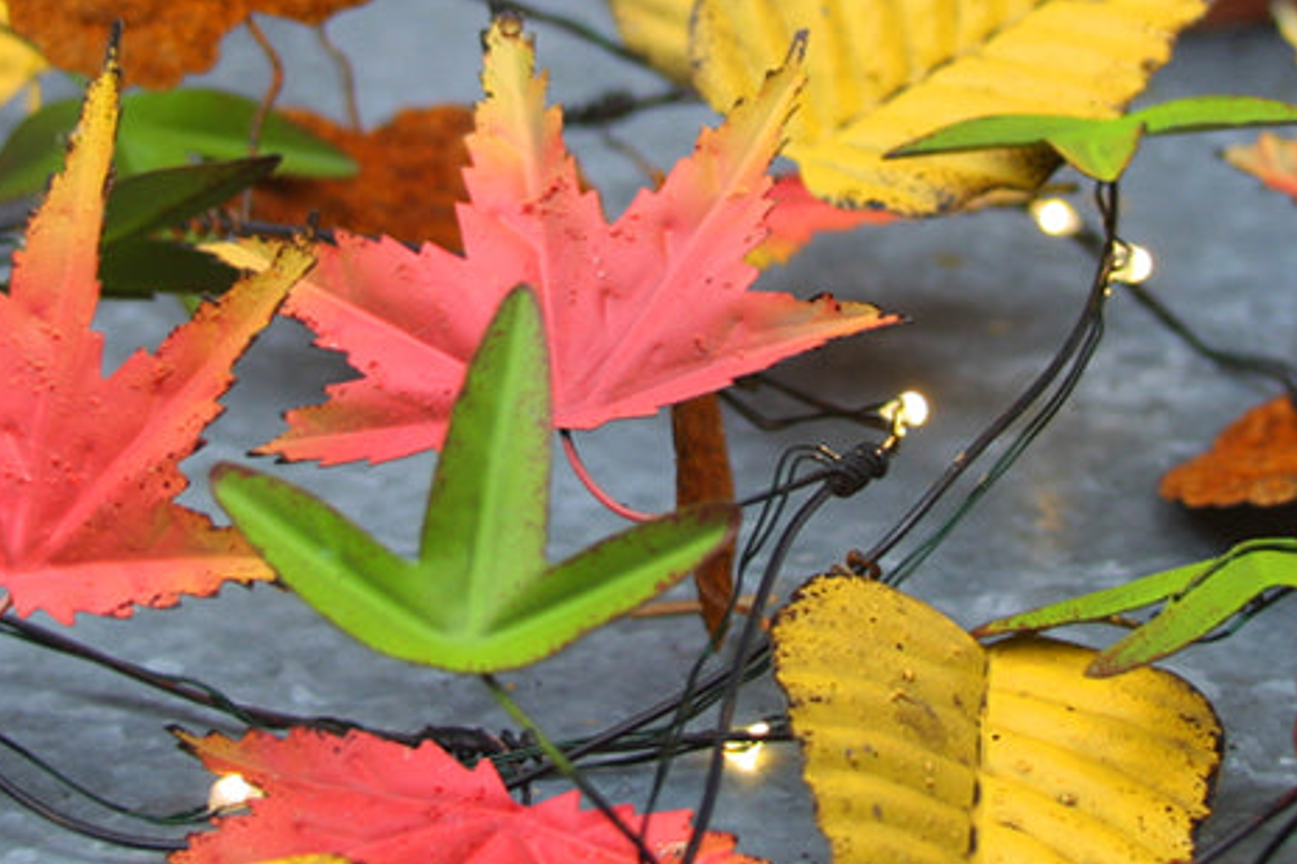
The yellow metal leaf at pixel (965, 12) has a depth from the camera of 0.47 meters.
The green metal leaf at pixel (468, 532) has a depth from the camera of 0.38 meters.
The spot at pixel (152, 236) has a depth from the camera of 0.47 meters.
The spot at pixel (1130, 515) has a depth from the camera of 0.48 meters.
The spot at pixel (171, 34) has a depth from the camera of 0.47 meters.
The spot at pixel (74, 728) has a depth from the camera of 0.45 meters.
